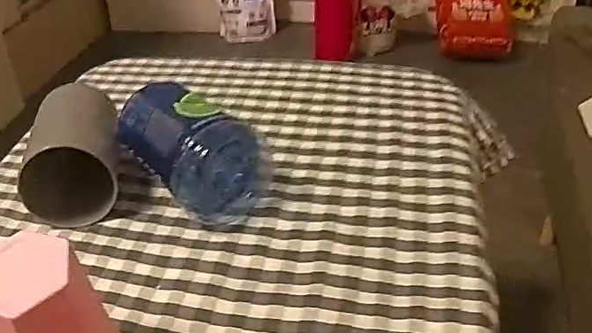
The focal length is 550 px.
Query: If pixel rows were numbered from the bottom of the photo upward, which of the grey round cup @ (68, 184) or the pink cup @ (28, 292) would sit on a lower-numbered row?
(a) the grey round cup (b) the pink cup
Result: b
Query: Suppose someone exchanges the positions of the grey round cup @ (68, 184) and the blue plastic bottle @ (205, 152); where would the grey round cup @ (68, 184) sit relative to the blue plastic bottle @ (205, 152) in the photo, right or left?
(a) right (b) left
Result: a
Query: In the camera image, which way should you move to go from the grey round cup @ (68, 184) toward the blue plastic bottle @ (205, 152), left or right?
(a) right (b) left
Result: a
